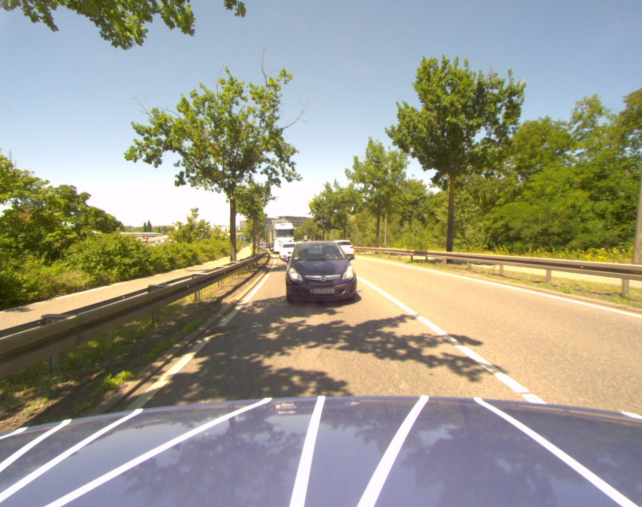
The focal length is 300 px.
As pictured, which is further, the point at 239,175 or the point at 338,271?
the point at 239,175

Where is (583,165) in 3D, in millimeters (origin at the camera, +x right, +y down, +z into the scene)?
(17524, -5866, 20003)

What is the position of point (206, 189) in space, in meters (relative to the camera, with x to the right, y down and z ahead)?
(-6.16, -3.44, 16.42)

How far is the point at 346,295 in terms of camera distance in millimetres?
7014

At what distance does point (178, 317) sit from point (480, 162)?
1355 cm

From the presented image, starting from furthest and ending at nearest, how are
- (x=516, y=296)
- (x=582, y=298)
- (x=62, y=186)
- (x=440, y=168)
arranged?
(x=62, y=186) → (x=440, y=168) → (x=516, y=296) → (x=582, y=298)

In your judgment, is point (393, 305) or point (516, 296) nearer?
point (393, 305)

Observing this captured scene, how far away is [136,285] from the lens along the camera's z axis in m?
10.4

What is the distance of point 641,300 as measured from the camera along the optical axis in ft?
22.0

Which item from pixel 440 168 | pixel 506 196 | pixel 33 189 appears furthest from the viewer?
pixel 506 196

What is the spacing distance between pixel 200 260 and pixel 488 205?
30.1m

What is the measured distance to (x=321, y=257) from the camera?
1000cm

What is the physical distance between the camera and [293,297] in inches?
266

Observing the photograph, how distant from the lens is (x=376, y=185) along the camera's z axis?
25.9m

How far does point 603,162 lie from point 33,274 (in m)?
30.1

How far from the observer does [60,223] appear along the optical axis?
1144cm

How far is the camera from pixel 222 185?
13.8 m

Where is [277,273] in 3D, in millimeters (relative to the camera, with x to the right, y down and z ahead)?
(-2092, 999, 15078)

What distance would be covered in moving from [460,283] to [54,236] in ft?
42.9

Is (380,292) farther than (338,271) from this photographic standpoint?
Yes

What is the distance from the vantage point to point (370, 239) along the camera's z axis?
49579 millimetres

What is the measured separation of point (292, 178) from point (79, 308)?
1112 cm

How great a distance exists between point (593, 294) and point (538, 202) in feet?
51.6
